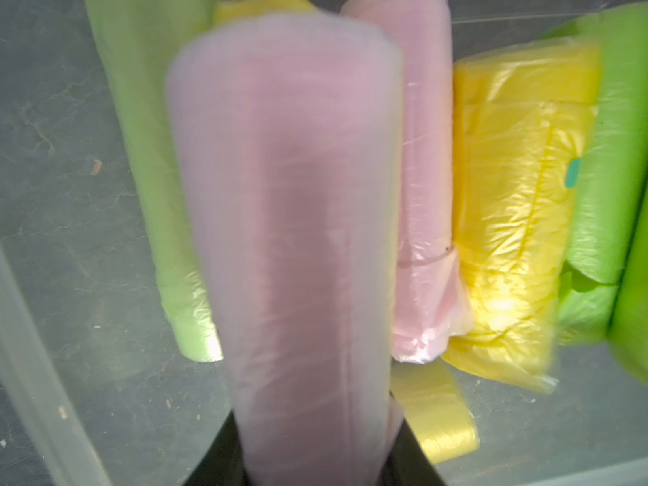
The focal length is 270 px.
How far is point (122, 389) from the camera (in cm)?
17.7
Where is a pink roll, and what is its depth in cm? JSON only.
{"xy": [432, 297], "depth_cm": 11.0}
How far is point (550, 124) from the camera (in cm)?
9.7
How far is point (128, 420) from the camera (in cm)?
18.3
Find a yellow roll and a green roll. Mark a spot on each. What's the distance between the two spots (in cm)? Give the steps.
Yellow roll: at (526, 90), depth ≈ 9.7 cm
Green roll: at (632, 115), depth ≈ 10.5 cm
Gap across the image ≈ 4.8 cm
Depth gap = 10.5 − 9.7 = 0.8 cm
Straight-line distance = √(gap across the image² + depth gap²) = √(4.8² + 0.8²) = 4.9 cm
